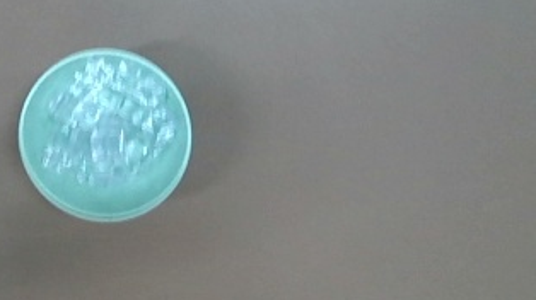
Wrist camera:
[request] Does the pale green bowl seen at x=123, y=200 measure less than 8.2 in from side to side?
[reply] yes
